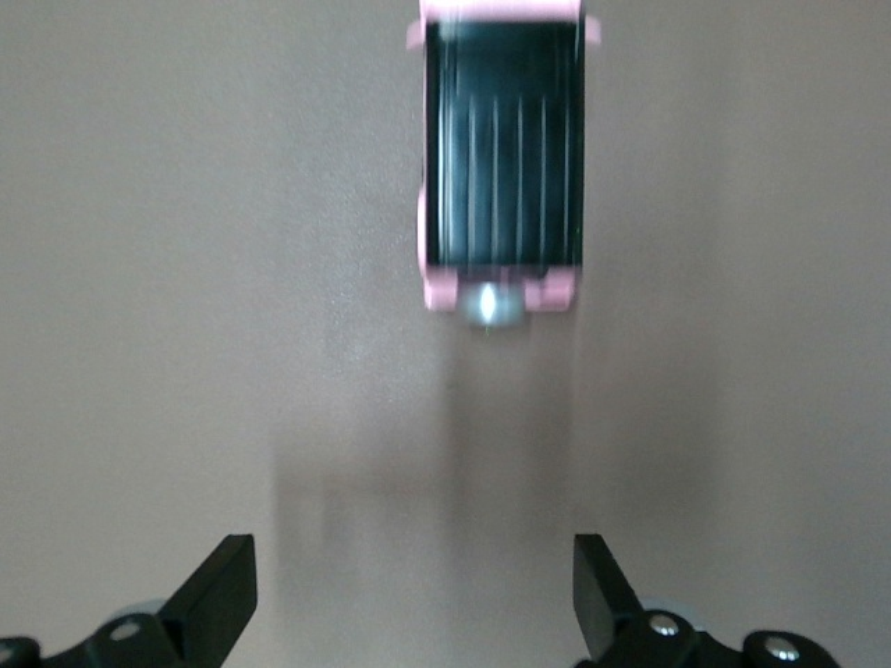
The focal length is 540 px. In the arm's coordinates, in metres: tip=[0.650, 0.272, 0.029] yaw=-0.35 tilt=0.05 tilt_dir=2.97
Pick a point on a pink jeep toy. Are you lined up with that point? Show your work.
Pink jeep toy: at (499, 202)
Going straight down, the gripper lands at: (423, 511)
Gap right in the image ≈ 0.025 m
Gap up in the image ≈ 0.100 m
Image right, in the arm's axes = (cos(yaw), sin(yaw)) = (cos(-0.35), sin(-0.35)) = (0.939, -0.343)
Image up, in the arm's axes = (-sin(yaw), cos(yaw)) = (0.343, 0.939)
Move = gap right × image right + gap up × image up = 0.025 × (0.939, -0.343) + 0.100 × (0.343, 0.939) = (0.058, 0.085) m
New position = tip + move = (0.650, 0.272) + (0.058, 0.085) = (0.708, 0.357) m
Length of the move = √(0.058² + 0.085²) = 0.103 m
Lined up (within 0.02 m)? 0.103 ≥ 0.02, so no
